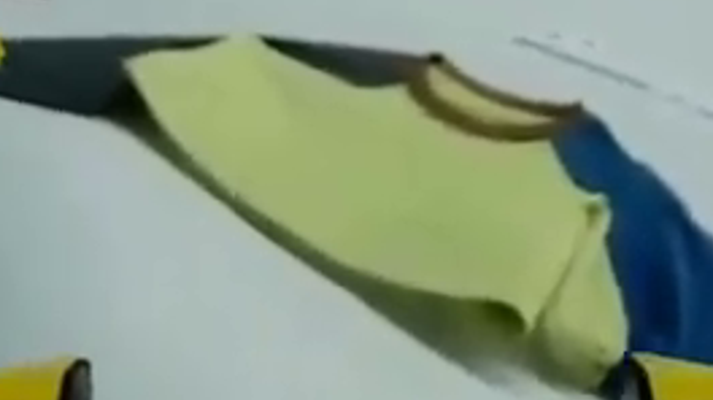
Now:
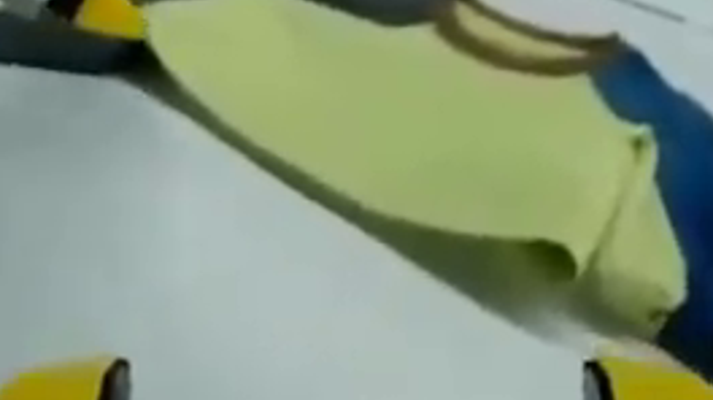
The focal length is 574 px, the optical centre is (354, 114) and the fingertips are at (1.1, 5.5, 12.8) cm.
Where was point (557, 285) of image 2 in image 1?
[510, 340]
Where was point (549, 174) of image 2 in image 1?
[505, 236]
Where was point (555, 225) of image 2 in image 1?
[506, 286]
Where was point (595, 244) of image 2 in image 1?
[543, 305]
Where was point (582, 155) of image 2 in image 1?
[537, 219]
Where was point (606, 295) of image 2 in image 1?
[553, 351]
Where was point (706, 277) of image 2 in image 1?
[645, 337]
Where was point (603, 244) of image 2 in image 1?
[551, 305]
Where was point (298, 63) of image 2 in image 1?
[278, 117]
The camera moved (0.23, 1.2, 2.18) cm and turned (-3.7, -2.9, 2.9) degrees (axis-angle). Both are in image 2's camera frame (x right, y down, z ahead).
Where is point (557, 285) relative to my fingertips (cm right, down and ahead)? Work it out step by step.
In image 1: (510, 340)
Lens distortion: too large to triangulate
Estimated depth ≈ 22.2 cm
Right of the camera ≈ 8.5 cm
Down from the camera ≈ 7.2 cm
From the fingertips = (right, down, depth) - fingertips = (8.5, 7.2, 22.2) - (1.1, 5.5, 12.8) = (7.4, 1.7, 9.4) cm
Between the fingers? no
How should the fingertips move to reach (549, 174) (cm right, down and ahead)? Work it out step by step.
In image 1: (505, 236)
Lens distortion: too large to triangulate
Estimated depth ≈ 25.0 cm
Right of the camera ≈ 8.9 cm
Down from the camera ≈ 2.7 cm
From the fingertips = (right, down, depth) - fingertips = (8.9, 2.7, 25.0) - (1.1, 5.5, 12.8) = (7.8, -2.8, 12.2) cm
Between the fingers? no
